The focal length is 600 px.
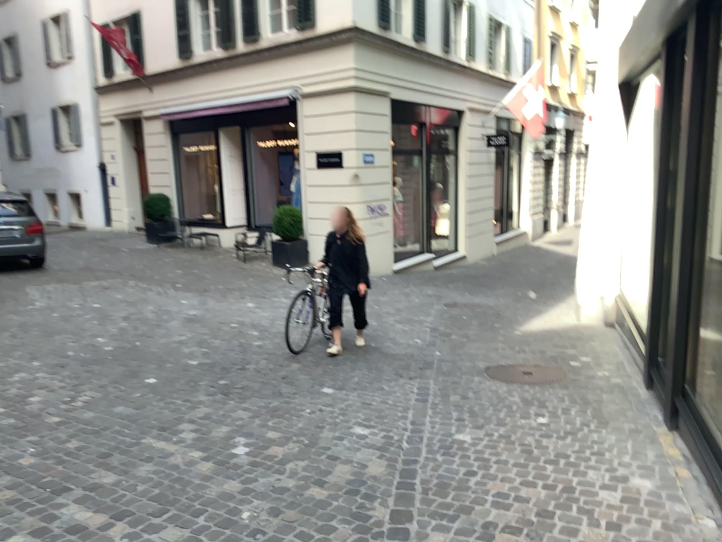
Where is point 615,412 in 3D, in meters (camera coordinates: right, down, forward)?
(1.83, 0.99, 4.20)

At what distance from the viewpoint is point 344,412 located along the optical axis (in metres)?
4.43

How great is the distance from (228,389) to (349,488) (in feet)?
6.52

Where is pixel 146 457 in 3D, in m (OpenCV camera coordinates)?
(-1.23, 1.10, 3.52)

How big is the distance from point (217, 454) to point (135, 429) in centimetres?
74

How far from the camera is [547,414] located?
422 centimetres

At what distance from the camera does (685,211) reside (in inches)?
145

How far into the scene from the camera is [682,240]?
373 centimetres

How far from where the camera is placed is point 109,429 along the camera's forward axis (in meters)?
3.95

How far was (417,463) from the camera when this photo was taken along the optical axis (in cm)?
353

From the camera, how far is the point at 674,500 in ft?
9.66

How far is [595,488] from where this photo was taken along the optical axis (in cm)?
308

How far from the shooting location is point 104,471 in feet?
10.9

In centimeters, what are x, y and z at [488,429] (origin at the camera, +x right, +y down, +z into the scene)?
(90, 106, 402)

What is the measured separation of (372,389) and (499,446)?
148cm
